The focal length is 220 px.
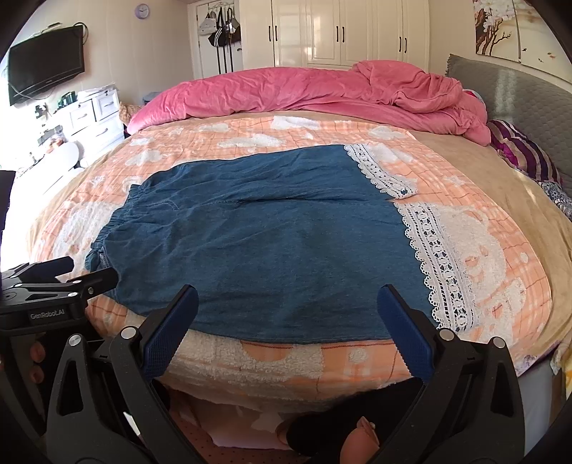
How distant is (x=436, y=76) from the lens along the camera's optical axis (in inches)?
25.50

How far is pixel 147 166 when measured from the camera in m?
0.46

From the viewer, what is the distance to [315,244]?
24.5 cm

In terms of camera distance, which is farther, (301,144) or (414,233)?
(301,144)

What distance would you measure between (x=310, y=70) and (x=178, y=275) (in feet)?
3.25

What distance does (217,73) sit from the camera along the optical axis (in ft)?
8.92

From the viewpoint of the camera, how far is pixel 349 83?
2.494ft

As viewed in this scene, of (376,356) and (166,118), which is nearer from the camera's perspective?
(376,356)

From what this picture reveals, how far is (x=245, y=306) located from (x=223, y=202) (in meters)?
0.16

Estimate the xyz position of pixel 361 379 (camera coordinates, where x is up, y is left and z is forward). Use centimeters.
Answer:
(-14.4, -7.2, 16.3)

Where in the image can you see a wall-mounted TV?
[47, 64]

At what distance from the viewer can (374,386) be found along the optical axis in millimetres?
160

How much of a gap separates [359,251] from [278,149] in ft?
1.10

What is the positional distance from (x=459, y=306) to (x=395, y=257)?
3.77 inches

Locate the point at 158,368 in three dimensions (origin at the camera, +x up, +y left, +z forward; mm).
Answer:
(-53, 48, 60)

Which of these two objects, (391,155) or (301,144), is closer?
(391,155)

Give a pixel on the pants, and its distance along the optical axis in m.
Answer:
(268, 243), 0.250 m

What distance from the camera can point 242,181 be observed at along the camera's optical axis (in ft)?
1.17

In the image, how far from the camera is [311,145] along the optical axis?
0.49m
